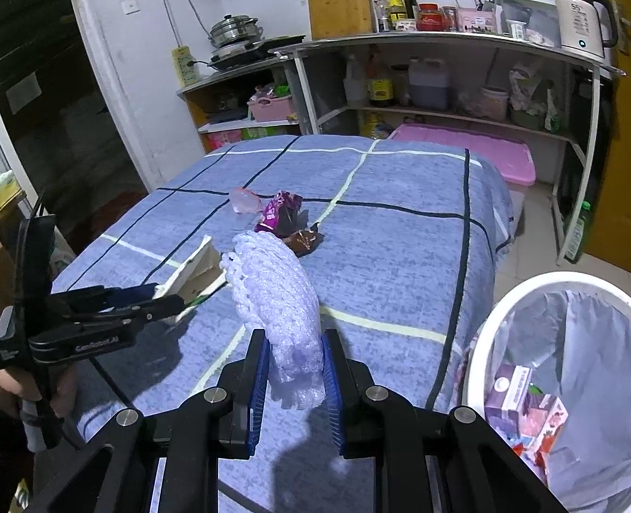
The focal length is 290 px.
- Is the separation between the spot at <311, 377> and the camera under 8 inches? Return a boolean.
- true
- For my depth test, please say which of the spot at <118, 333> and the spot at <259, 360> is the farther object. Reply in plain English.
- Given the spot at <118, 333> and the spot at <259, 360>, the farther one from the lens is the spot at <118, 333>.
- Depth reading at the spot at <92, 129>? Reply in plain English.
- The distance between the camera and the spot at <92, 129> comes out to 83.9 inches.
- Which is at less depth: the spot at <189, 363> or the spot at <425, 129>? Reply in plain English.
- Of the spot at <189, 363> and the spot at <425, 129>, the shallower in depth is the spot at <189, 363>.
